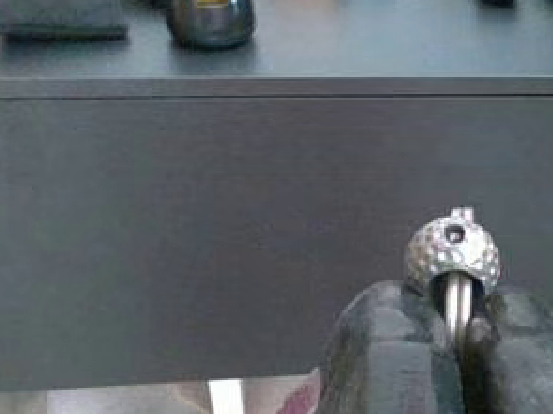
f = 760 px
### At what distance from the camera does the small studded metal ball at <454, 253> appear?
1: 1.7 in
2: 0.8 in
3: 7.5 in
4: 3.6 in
4: 3.6 in

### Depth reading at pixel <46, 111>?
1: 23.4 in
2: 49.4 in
1: 23.4 in

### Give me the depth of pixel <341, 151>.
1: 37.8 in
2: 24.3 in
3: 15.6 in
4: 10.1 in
2: 24.3 in

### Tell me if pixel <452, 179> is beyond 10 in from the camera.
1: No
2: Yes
2: Yes

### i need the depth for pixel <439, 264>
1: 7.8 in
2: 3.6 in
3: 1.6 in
2: 3.6 in

